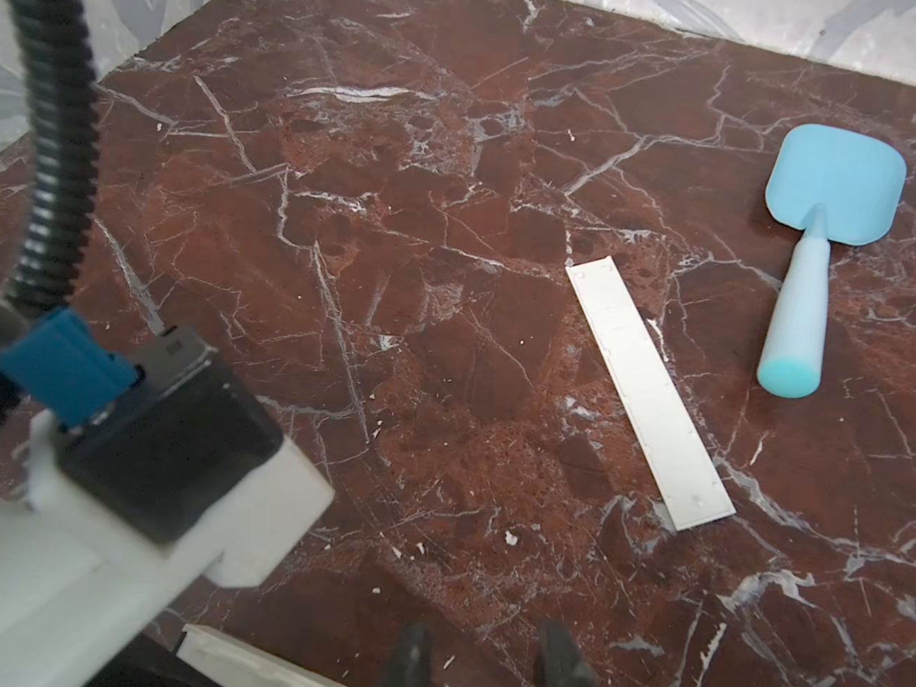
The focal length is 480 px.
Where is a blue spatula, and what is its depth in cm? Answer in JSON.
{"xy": [839, 174], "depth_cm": 29.8}
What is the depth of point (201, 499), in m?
0.095
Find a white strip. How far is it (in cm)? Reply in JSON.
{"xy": [697, 499], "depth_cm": 22.5}
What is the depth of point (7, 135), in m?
0.441
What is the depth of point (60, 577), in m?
0.092
